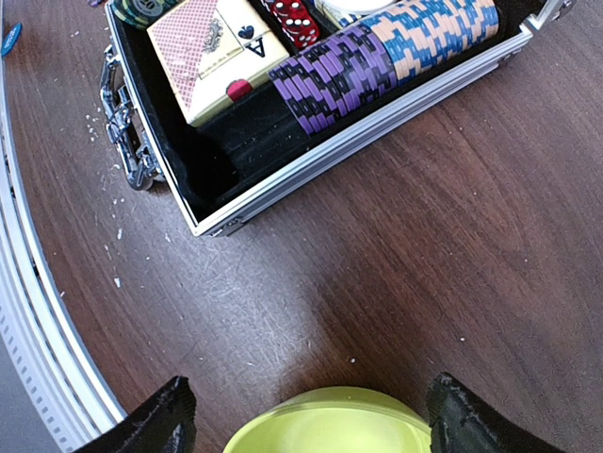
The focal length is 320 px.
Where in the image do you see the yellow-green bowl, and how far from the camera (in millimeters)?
(330, 426), 157 millimeters

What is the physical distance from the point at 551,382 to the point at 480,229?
0.356ft

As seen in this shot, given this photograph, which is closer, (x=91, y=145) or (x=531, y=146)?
(x=531, y=146)

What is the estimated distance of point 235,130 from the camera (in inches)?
6.57

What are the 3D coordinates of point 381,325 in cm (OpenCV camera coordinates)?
(3.9, 5.2, 15.8)

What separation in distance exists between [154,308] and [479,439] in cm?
18.7

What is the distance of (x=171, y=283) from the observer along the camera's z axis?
0.596ft

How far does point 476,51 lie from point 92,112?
265mm

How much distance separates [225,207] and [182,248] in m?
0.059

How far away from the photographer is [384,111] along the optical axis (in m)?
0.131

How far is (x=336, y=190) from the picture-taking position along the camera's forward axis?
167 millimetres

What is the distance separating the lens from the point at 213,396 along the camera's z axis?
17.3 centimetres

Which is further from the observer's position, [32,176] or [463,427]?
[32,176]

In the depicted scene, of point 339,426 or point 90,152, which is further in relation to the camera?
point 90,152

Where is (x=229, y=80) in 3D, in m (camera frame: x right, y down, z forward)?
(-0.040, -0.075, 0.153)

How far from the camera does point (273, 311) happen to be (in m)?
0.169

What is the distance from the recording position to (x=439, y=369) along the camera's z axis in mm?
151

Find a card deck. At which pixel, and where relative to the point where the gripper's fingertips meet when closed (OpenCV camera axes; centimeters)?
[221, 57], offset (-4.8, -14.6, 6.2)

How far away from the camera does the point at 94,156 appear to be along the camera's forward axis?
0.200m
